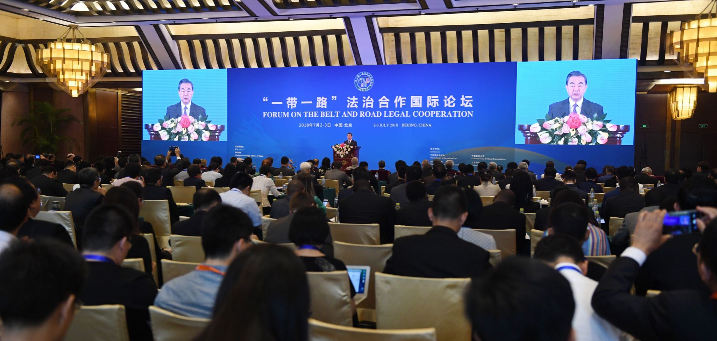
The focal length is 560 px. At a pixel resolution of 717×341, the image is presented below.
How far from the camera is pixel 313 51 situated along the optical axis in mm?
14797

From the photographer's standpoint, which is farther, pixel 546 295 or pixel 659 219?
pixel 659 219

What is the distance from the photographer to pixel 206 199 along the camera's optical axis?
444 cm

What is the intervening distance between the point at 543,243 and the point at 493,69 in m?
11.9

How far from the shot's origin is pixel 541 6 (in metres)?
12.3

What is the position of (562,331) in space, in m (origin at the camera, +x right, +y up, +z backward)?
(0.42, -0.33, -1.16)

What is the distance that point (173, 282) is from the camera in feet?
7.39

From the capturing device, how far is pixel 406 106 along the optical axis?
1419 cm

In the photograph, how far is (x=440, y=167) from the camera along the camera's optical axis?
7.56 meters

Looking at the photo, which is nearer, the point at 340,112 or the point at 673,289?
the point at 673,289

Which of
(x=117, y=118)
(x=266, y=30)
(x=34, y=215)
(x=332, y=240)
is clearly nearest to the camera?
(x=34, y=215)

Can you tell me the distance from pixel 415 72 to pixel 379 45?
44.3 inches

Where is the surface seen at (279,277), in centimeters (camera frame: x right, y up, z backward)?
(-17, -23, -118)

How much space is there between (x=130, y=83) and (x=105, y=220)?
15.4m

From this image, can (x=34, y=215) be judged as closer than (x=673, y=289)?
No

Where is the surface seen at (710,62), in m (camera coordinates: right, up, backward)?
(5.18, 1.60, -8.26)

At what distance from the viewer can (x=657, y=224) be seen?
1925 millimetres

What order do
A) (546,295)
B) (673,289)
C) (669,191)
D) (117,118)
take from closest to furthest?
(546,295), (673,289), (669,191), (117,118)

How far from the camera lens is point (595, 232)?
12.2 ft

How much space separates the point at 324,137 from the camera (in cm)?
1480

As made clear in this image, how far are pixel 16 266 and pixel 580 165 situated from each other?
30.8 feet

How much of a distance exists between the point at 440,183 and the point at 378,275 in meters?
4.64

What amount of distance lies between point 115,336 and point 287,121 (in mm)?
13100
